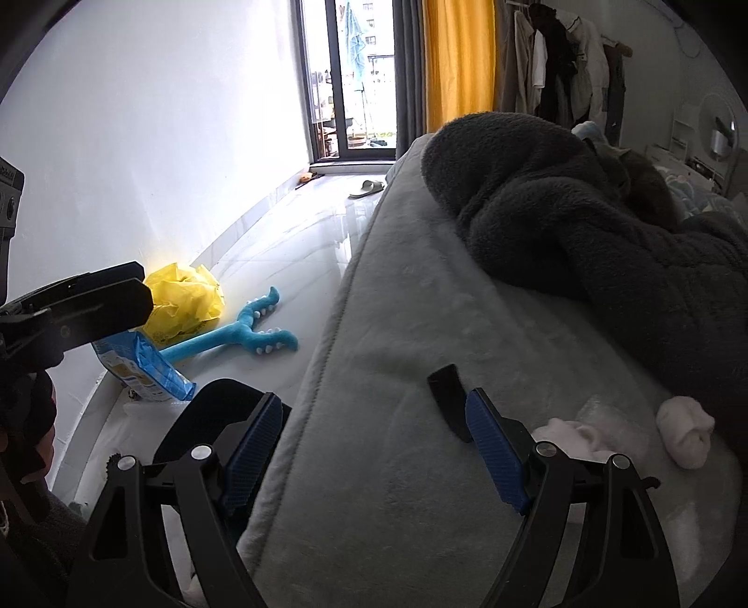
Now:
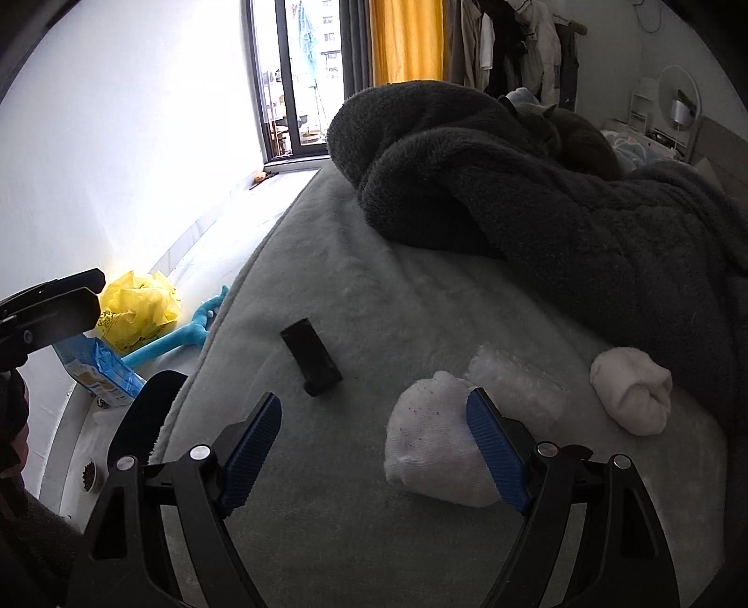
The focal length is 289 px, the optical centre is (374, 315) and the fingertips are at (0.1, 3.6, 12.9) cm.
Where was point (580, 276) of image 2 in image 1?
[658, 332]
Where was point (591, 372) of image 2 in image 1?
[658, 416]
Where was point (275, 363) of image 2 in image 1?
[413, 405]
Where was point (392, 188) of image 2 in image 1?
[509, 231]
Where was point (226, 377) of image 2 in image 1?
[355, 416]
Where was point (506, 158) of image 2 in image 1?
[612, 218]
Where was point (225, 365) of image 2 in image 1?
[350, 401]
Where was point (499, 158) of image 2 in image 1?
[607, 218]
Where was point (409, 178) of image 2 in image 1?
[526, 224]
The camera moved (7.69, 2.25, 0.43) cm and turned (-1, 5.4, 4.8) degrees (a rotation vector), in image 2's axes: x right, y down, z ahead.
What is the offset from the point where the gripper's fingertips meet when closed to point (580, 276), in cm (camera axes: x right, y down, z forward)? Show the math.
Match in image 1: (658, 332)
Lens distortion: too large to triangulate
Depth ≈ 18.1 cm
Right of the camera ≈ 16.1 cm
Down from the camera ≈ -3.1 cm
Offset = (right, down, depth) - fingertips = (16.1, -3.1, 18.1) - (0.1, 3.6, 12.9) = (16.0, -6.7, 5.2) cm
Between the fingers? no
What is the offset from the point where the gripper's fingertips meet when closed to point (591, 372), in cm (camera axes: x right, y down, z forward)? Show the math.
Match in image 1: (658, 416)
Lens distortion: too large to triangulate
Depth ≈ 15.6 cm
Right of the camera ≈ 15.2 cm
Down from the camera ≈ 4.0 cm
Offset = (right, down, depth) - fingertips = (15.2, 4.0, 15.6) - (0.1, 3.6, 12.9) = (15.1, 0.4, 2.7) cm
Between the fingers? no
